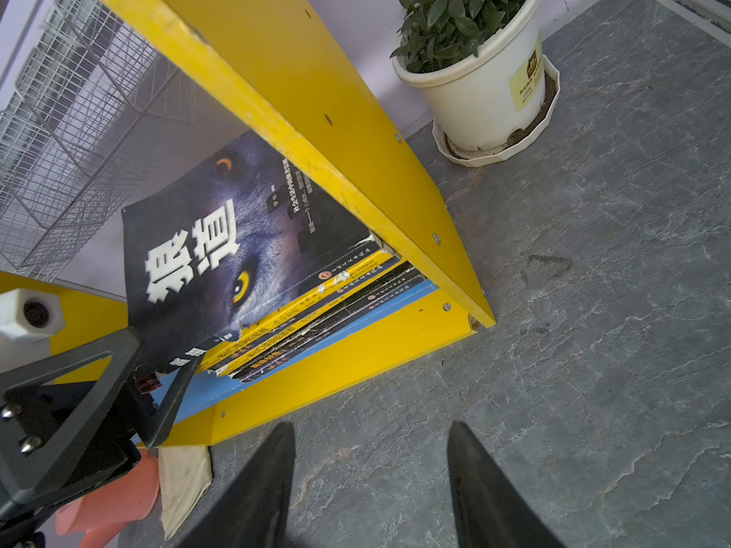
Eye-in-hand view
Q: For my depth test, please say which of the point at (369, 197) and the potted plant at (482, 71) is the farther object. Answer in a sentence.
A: Of the point at (369, 197) and the potted plant at (482, 71), the one sitting further away is the potted plant at (482, 71).
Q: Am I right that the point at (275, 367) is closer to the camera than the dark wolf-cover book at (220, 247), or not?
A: no
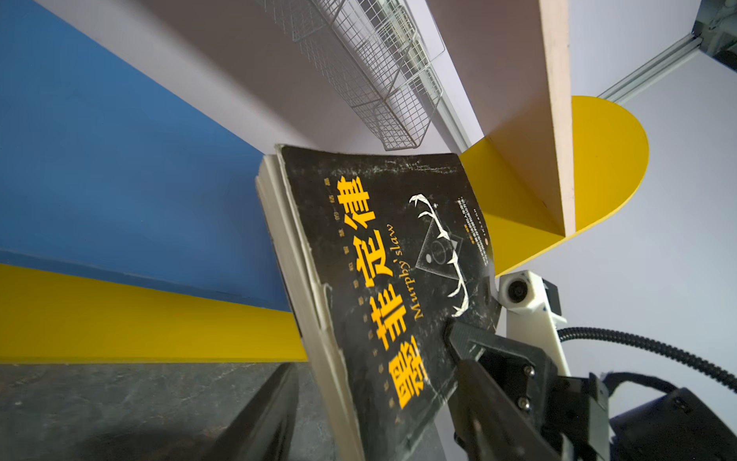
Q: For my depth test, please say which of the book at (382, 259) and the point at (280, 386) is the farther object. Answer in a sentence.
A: Of the book at (382, 259) and the point at (280, 386), the one sitting further away is the book at (382, 259).
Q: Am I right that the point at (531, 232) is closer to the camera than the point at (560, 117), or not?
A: no
